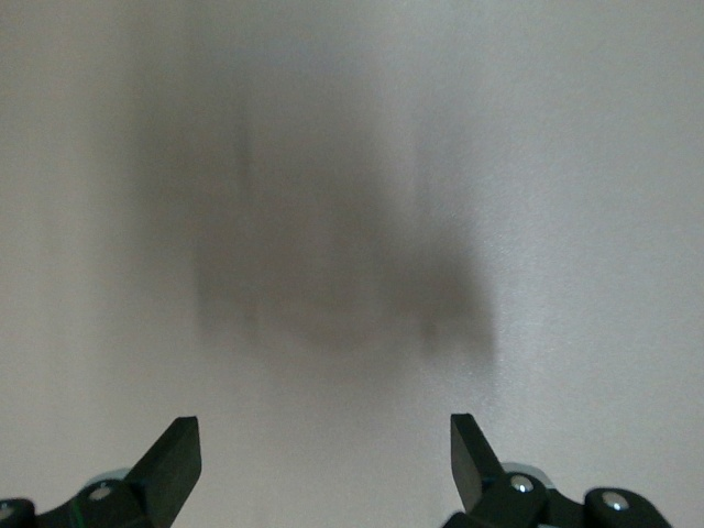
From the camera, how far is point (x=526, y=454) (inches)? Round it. 8 in
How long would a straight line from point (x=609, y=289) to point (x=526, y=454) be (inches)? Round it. 4 in
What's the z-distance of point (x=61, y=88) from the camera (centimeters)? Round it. 25 cm
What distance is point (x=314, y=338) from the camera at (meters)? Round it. 0.23 m
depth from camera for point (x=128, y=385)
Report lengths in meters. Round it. 0.25 m
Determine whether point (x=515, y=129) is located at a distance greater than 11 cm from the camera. Yes
